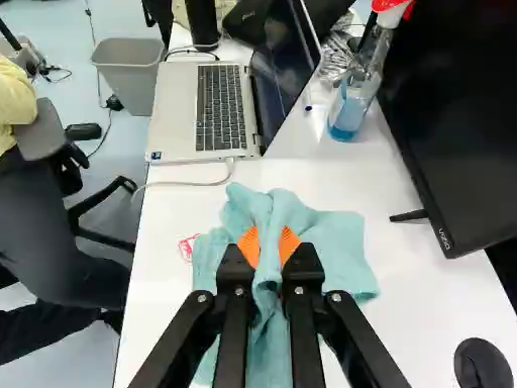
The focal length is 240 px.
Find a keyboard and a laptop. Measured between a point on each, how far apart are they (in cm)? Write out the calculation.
Keyboard: pixel (220, 129), depth ≈ 50.9 cm
Laptop: pixel (218, 109), depth ≈ 53.7 cm
Difference in the image plane ≈ 5.3 cm
Depth difference = 53.7 - 50.9 = 2.8 cm
Distance = √(difference in the image plane² + depth difference²) = √(5.3² + 2.8²) = 6.0 cm
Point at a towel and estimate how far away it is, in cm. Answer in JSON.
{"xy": [334, 232], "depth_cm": 18.4}
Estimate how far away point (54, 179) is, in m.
0.673
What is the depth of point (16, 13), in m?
2.139
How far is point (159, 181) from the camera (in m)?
0.452
